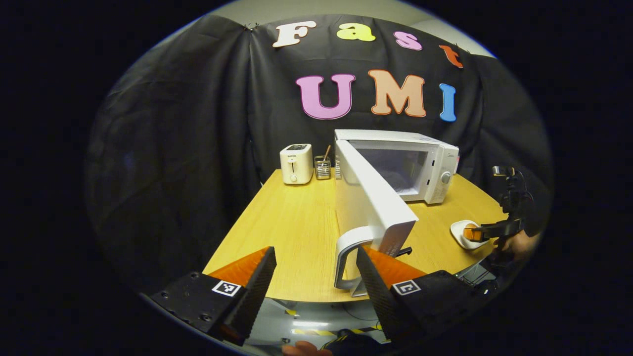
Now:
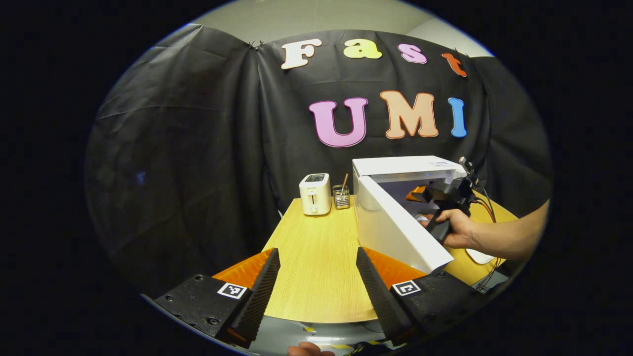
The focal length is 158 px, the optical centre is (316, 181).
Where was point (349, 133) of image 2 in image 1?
[334, 106]
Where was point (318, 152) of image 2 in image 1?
[302, 123]
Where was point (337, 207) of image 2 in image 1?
[318, 178]
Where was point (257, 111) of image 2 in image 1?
[244, 84]
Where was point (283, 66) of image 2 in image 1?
[274, 44]
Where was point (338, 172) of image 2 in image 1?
[321, 144]
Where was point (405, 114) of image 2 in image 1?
[392, 93]
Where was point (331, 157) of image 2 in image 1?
[315, 129]
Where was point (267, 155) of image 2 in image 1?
[251, 126]
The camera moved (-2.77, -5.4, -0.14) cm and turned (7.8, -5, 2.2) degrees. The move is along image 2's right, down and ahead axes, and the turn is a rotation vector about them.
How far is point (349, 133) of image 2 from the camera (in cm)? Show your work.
Same point in image 1: (334, 106)
Lens distortion: too large to triangulate
Depth by eye ≈ 78.1 cm
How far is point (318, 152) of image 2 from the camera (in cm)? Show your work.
Same point in image 1: (302, 123)
Lens distortion: too large to triangulate
Depth by eye ≈ 84.3 cm
